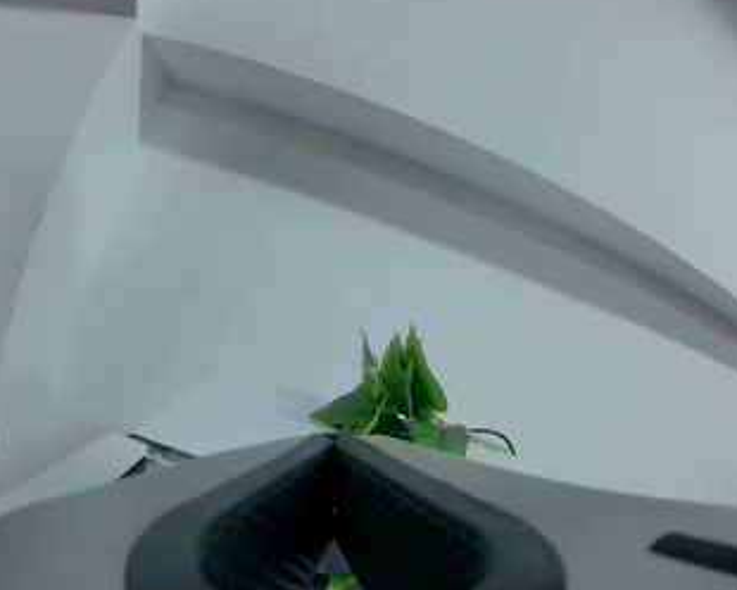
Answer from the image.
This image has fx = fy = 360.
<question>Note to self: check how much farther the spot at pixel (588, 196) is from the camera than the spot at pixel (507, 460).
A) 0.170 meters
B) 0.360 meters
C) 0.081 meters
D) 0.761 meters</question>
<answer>A</answer>
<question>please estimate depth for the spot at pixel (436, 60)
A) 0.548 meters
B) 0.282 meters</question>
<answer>A</answer>
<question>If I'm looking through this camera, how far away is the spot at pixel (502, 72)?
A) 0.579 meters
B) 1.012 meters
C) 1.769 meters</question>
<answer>A</answer>
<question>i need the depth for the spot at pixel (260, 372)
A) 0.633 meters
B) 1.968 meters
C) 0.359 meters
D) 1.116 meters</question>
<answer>A</answer>
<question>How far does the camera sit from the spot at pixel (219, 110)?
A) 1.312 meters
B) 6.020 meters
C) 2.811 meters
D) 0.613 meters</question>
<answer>D</answer>
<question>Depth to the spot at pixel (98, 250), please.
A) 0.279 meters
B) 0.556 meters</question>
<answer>B</answer>
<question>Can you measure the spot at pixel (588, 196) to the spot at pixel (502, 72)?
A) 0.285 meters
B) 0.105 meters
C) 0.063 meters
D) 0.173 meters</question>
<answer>A</answer>
